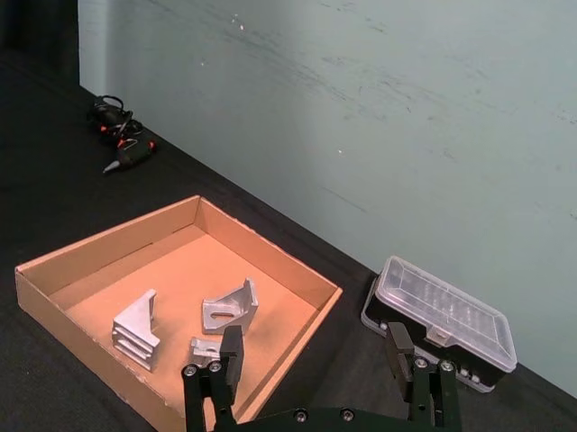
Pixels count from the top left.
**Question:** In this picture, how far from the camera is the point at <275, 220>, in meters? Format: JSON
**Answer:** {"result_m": 0.510}

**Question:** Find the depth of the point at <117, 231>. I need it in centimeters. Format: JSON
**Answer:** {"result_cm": 32.7}

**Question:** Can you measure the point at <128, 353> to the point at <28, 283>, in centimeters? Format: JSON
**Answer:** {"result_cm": 8.7}

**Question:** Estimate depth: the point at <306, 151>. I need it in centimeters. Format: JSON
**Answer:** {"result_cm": 78.4}

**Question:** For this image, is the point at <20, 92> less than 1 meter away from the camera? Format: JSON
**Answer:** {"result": true}

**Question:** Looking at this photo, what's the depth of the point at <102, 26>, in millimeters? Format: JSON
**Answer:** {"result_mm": 974}

